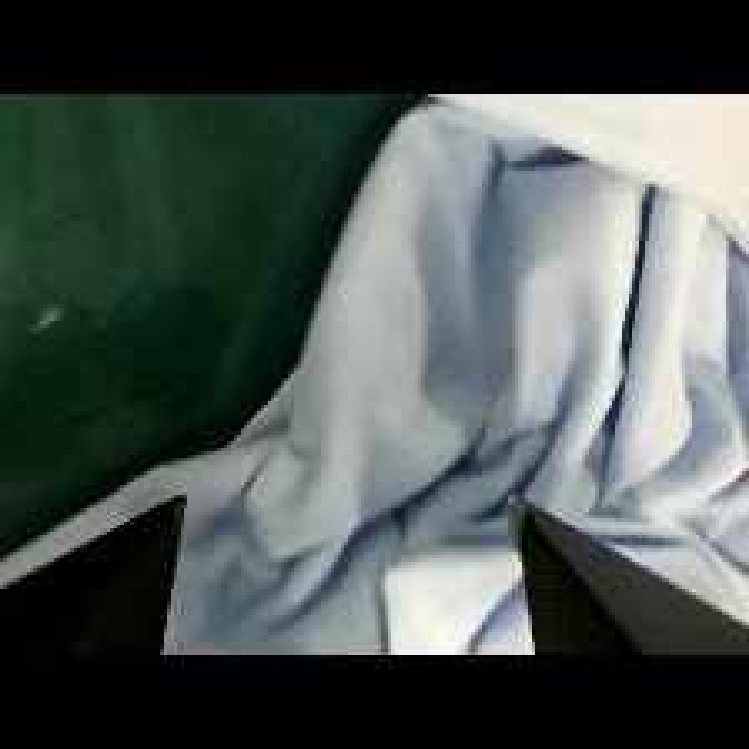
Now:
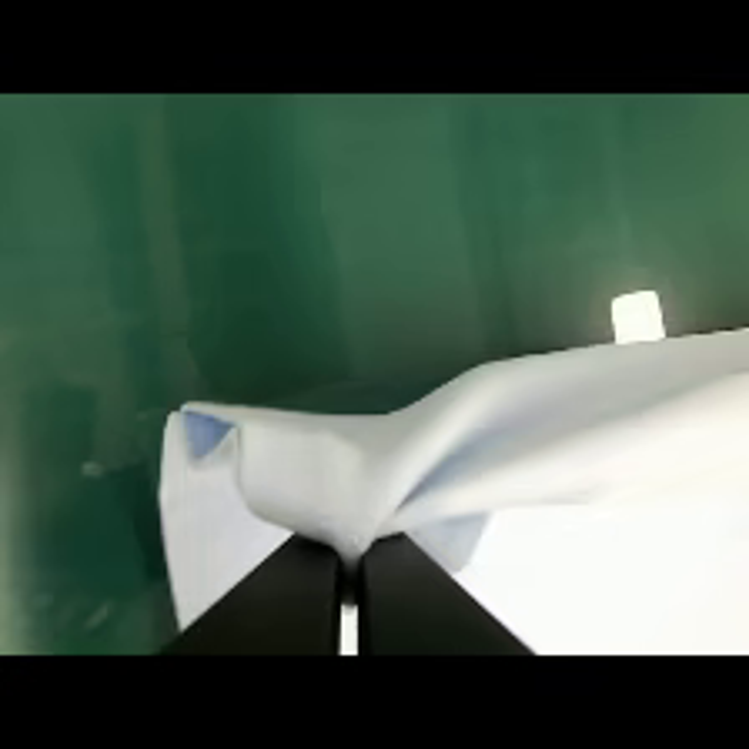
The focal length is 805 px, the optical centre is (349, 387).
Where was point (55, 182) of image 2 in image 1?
out of view
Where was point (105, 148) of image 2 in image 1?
out of view
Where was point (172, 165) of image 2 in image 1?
out of view
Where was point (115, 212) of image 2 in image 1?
out of view
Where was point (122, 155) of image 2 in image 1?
out of view
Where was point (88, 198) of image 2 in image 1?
out of view
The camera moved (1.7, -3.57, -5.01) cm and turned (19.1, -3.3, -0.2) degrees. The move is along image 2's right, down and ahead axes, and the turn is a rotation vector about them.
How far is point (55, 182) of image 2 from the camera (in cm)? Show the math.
Same point in image 1: out of view, so can't triangulate
Depth by eye ≈ 24.8 cm
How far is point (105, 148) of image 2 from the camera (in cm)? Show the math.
Same point in image 1: out of view, so can't triangulate
Depth by eye ≈ 25.2 cm
